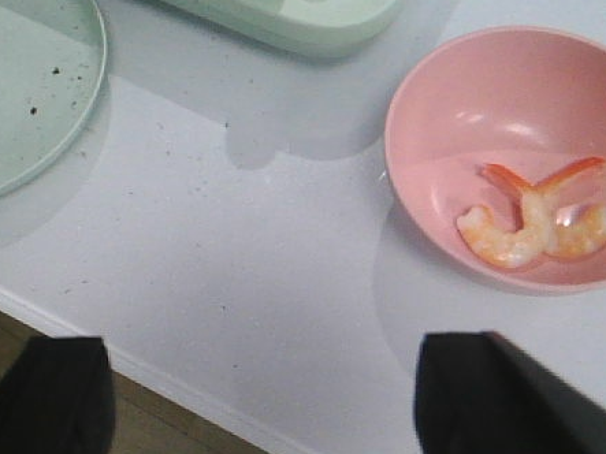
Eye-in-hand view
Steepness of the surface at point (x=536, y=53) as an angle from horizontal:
63°
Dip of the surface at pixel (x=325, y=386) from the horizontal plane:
0°
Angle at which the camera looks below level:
68°
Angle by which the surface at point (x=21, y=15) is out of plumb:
88°
